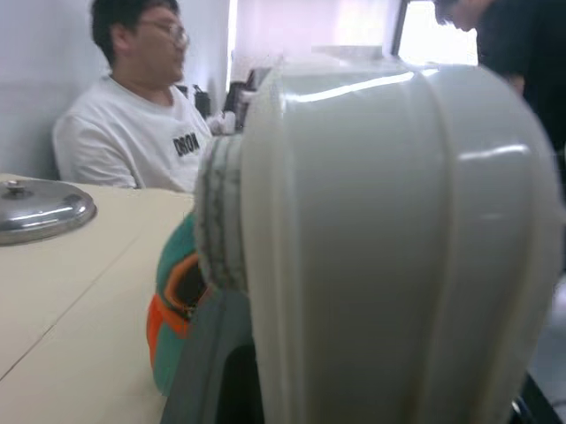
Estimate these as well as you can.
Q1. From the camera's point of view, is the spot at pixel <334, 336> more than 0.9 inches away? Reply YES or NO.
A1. YES

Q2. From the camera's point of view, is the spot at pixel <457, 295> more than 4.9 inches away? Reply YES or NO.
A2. NO

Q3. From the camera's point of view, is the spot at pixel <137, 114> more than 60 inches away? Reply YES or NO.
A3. NO

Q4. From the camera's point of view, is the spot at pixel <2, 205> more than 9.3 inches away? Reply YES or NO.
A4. YES

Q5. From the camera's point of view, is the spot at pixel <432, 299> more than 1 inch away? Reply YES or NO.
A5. YES

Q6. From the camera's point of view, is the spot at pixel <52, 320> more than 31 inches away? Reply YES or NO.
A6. NO

